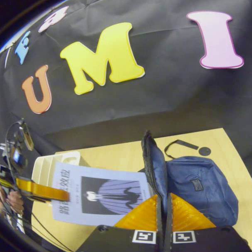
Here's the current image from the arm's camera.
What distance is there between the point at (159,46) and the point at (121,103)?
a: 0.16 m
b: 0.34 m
b
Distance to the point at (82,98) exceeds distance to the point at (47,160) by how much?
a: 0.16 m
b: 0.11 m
b
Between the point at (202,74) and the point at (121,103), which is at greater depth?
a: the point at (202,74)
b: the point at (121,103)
b
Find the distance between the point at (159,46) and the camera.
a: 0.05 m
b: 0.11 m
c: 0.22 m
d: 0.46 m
d
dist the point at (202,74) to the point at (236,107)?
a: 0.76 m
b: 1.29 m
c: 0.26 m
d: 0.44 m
c
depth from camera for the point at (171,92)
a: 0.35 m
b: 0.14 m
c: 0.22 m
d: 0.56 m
d
